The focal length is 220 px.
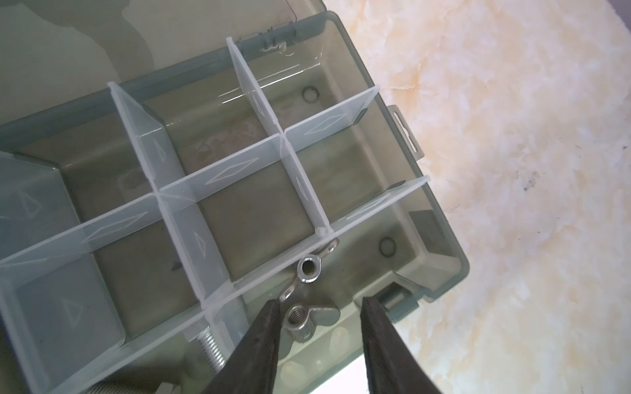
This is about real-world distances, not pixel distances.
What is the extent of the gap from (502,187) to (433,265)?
0.118m

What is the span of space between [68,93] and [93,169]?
0.061 meters

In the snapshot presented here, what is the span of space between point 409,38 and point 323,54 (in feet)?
0.333

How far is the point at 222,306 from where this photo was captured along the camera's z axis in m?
0.121

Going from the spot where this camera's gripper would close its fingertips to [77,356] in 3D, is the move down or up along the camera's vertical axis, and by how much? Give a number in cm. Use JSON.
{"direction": "down", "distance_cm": 3.1}

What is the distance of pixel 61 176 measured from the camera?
155 mm

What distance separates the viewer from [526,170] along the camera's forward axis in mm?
223

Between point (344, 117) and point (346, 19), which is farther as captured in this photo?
point (346, 19)

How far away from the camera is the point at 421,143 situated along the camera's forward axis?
0.685 feet

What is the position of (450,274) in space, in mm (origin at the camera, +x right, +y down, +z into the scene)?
(88, 55, 147)

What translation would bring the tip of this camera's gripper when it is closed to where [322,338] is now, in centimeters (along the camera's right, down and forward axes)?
(0.4, 4.8, 6.0)

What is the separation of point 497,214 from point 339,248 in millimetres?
159

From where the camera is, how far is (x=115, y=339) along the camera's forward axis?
0.455 ft

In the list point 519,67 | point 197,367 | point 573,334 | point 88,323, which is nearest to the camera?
point 88,323

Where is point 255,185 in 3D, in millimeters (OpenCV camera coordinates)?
(-50, -2, 175)

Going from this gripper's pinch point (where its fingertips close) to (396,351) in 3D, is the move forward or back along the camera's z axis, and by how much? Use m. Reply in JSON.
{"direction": "back", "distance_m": 0.029}

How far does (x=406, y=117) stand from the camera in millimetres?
211

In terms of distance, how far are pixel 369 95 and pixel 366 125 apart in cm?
3.5

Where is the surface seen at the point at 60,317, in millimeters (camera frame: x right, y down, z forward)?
(-134, 63, 114)

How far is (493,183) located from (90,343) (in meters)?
0.323

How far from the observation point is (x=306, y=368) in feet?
0.441

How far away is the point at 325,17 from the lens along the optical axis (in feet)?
0.528

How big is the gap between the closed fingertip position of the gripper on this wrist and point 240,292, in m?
0.042

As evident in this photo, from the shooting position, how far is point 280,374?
141 millimetres

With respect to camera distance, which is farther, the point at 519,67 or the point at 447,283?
the point at 519,67

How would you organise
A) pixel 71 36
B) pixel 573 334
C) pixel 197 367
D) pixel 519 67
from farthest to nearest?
pixel 519 67 > pixel 573 334 > pixel 71 36 > pixel 197 367
